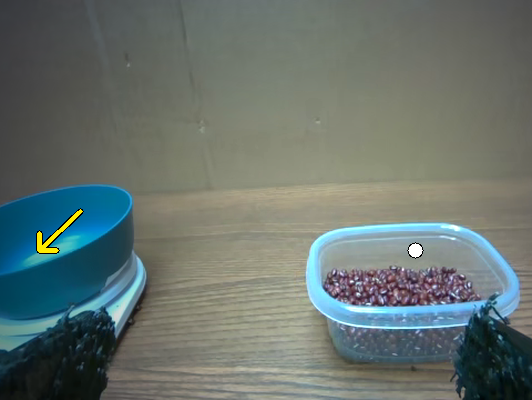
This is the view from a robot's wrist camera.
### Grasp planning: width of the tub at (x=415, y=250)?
0.152 meters

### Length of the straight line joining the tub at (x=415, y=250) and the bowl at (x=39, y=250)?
0.406 meters

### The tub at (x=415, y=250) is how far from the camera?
0.348 meters

